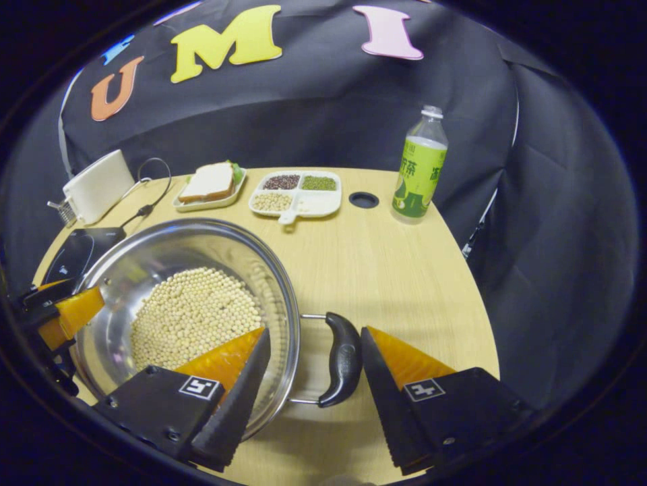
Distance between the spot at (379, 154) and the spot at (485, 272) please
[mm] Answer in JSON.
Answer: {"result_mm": 619}
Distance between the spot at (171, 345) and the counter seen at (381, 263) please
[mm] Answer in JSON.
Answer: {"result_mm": 280}
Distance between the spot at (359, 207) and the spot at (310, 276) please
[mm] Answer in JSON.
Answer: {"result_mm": 181}
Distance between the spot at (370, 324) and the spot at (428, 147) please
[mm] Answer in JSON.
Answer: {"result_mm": 255}
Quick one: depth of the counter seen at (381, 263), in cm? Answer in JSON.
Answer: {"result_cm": 27.6}
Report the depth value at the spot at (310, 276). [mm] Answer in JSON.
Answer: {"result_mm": 265}
